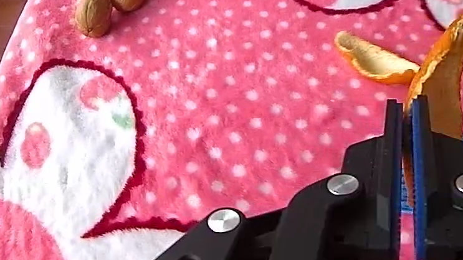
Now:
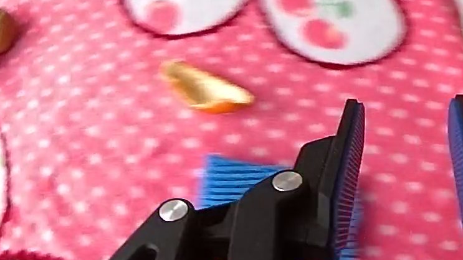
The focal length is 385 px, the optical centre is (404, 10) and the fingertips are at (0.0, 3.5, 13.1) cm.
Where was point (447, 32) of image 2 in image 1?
out of view
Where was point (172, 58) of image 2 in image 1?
[338, 31]
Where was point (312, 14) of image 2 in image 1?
out of view
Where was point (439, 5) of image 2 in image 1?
out of view
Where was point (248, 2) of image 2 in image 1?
out of view
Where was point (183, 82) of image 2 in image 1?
[355, 53]
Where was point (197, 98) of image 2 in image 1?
[370, 69]
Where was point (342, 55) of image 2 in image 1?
out of view
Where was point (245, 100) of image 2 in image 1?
[417, 74]
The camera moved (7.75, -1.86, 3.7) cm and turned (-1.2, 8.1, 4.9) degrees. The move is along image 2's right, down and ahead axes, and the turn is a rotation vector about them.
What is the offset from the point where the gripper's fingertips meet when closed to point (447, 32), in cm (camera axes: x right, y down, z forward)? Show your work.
In image 1: out of view, so can't triangulate
Depth ≈ 32.4 cm
Right of the camera = (x - centre x) × depth / focal length = (447 - 404) × 32.4 / 385 = 3.6 cm
Down from the camera = (y - centre y) × depth / focal length = (32 - 10) × 32.4 / 385 = 1.9 cm
From the fingertips = (right, down, depth) - fingertips = (3.6, 1.9, 32.4) - (0.0, 3.5, 13.1) = (3.6, -1.6, 19.3) cm
Between the fingers? no
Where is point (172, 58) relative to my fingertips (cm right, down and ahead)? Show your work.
In image 1: (338, 31)
Lens distortion: too large to triangulate
Depth ≈ 24.0 cm
Right of the camera ≈ -16.8 cm
Down from the camera ≈ 3.5 cm
From the fingertips = (right, down, depth) - fingertips = (-16.8, 3.5, 24.0) - (0.0, 3.5, 13.1) = (-16.8, 0.0, 10.9) cm
Between the fingers? no
